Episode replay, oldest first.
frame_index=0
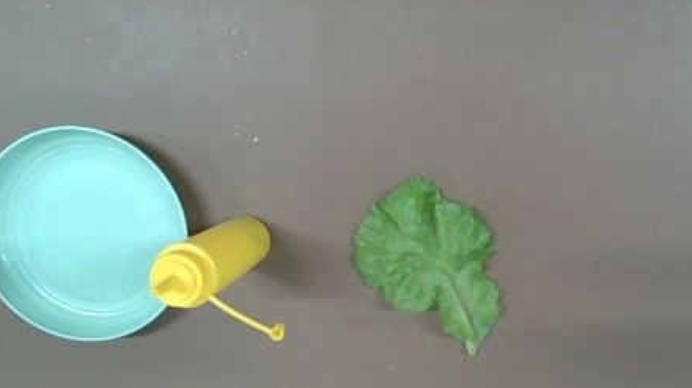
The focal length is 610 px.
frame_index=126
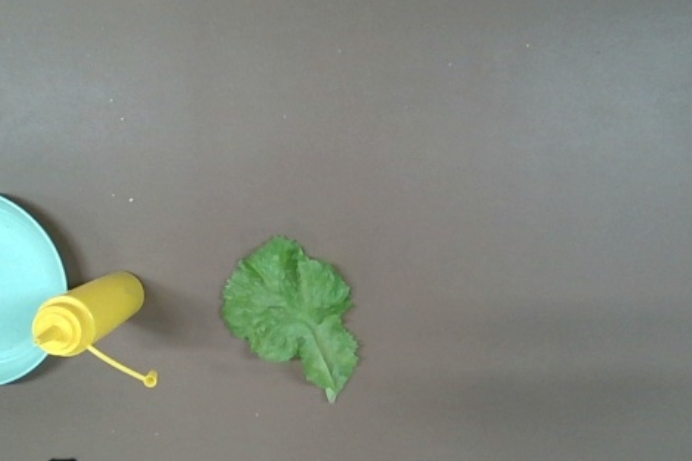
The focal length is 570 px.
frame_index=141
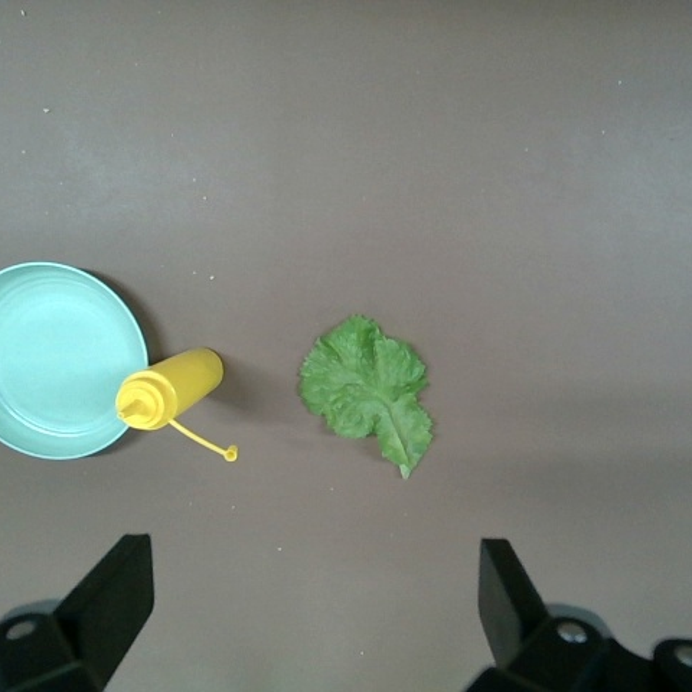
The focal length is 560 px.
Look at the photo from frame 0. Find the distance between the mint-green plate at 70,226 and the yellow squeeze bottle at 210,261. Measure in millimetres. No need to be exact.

roughly 238 mm

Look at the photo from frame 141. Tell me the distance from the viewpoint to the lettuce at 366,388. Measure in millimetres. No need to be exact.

It's roughly 553 mm from the lens.

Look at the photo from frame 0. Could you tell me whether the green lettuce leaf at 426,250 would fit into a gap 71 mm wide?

no

